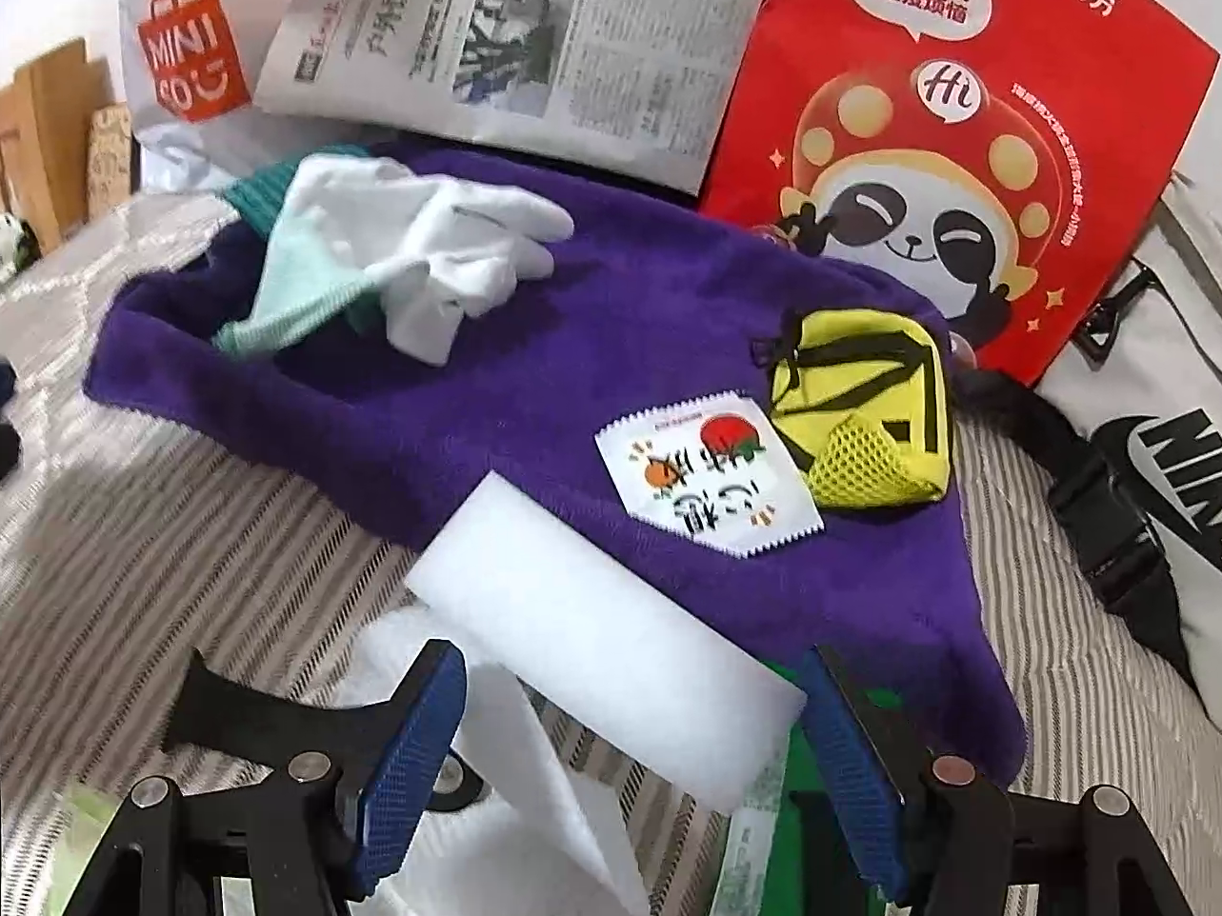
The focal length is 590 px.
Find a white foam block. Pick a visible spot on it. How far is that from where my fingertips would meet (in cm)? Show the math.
Where the fingertips would meet: at (636, 659), depth ≈ 12.9 cm
White foam block: at (510, 575), depth ≈ 12.1 cm
Ahead = object depth − fingertip depth = 12.1 − 12.9 = -0.8 cm
Right of the fingertips ≈ -2.7 cm
Down from the fingertips ≈ -2.0 cm
Distance = √(ahead² + right² + down²) = √((-0.8)² + (-2.7)² + (-2.0)²) = 3.5 cm
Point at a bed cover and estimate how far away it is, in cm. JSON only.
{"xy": [130, 545], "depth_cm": 14.6}
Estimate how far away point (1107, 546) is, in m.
0.22
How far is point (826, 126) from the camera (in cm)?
24.0
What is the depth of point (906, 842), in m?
0.06
